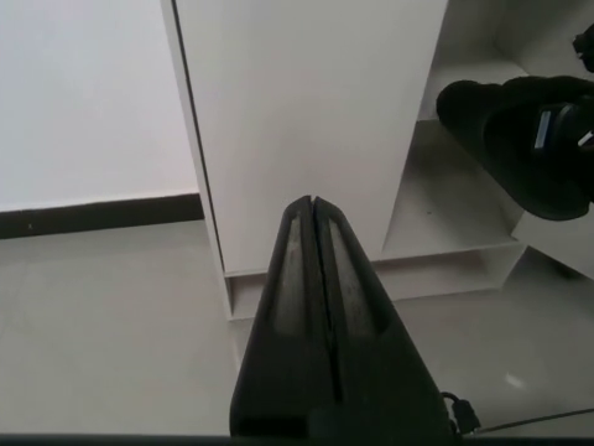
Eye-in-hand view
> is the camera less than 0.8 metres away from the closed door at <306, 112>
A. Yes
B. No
A.
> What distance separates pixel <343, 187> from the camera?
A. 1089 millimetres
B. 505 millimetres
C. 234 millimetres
B.
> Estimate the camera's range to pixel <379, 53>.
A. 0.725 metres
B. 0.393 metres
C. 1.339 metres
B.
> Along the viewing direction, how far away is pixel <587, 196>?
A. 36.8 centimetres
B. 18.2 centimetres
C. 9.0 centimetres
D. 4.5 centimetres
A.
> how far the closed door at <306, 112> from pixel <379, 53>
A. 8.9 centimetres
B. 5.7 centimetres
A.
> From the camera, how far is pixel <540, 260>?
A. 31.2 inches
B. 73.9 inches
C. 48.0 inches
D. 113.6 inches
A.
